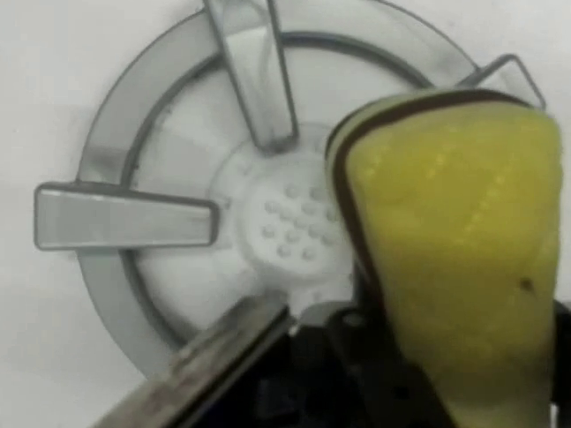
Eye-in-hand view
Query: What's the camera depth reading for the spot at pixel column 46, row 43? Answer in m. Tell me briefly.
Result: It's roughly 0.205 m from the lens.
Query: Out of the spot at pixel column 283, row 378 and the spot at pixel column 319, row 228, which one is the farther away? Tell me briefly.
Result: I'd go with the spot at pixel column 319, row 228.
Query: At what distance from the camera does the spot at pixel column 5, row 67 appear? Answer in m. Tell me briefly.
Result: Approximately 0.206 m.
